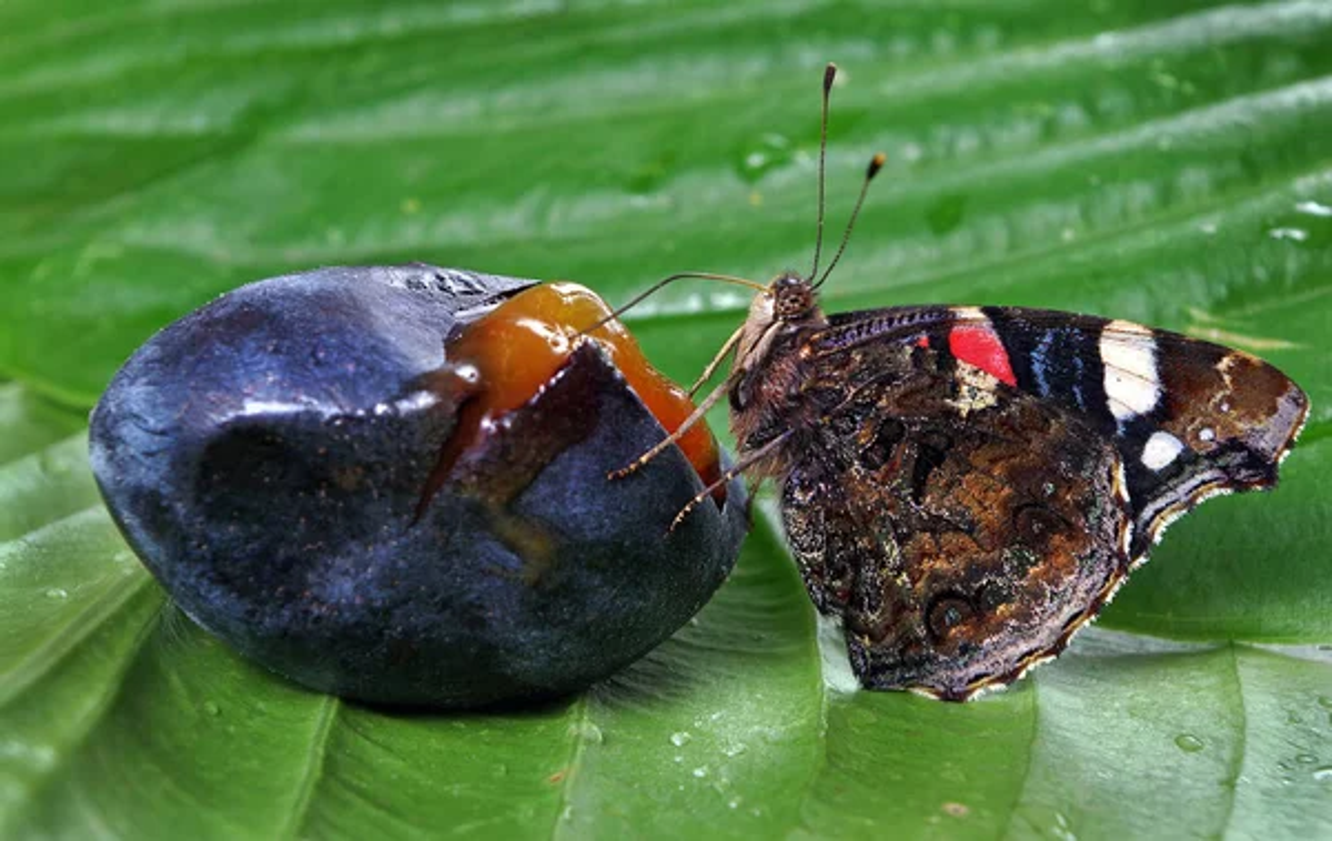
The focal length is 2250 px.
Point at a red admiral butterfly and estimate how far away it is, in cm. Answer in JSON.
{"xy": [984, 464], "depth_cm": 15.2}
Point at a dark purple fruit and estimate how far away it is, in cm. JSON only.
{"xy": [402, 493], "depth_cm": 12.7}
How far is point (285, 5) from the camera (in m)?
0.208
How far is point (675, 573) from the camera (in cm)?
13.6
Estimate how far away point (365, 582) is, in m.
0.127
